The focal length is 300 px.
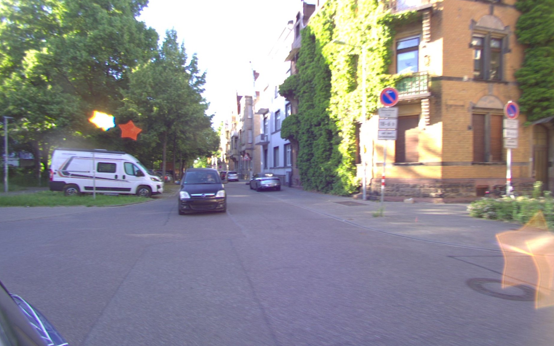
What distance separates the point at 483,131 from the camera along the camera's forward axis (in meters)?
13.1

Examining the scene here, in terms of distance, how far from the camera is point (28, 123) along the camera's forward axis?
20988 mm

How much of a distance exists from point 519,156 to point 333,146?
8.40 m

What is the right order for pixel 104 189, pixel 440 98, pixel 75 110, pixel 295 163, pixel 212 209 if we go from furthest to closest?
pixel 295 163 → pixel 75 110 → pixel 104 189 → pixel 440 98 → pixel 212 209

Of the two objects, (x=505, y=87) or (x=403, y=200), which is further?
(x=505, y=87)

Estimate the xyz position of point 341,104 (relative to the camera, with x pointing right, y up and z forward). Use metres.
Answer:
(3.43, 3.54, 15.83)

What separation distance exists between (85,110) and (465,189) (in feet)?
77.4

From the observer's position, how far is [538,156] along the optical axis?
14275 millimetres

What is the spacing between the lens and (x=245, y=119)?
43439mm

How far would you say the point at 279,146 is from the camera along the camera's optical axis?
2937 cm

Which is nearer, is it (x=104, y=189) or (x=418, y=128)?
(x=418, y=128)

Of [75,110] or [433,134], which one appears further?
[75,110]

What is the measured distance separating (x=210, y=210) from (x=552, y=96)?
1485cm

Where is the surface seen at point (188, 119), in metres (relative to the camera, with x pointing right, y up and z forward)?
(-5.85, 3.42, 19.53)

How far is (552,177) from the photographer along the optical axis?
14.2 meters

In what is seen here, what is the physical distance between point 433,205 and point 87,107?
22731 millimetres

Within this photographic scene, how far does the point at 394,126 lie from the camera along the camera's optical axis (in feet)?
31.0

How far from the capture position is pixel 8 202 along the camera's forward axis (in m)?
12.4

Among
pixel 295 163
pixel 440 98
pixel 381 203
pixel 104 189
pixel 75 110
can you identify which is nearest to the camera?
pixel 381 203

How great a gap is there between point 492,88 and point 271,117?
22.4 meters

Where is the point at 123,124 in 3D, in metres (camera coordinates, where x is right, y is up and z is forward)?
(-12.06, 3.74, 23.21)

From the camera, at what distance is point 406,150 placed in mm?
13295

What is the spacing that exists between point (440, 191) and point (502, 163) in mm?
3558
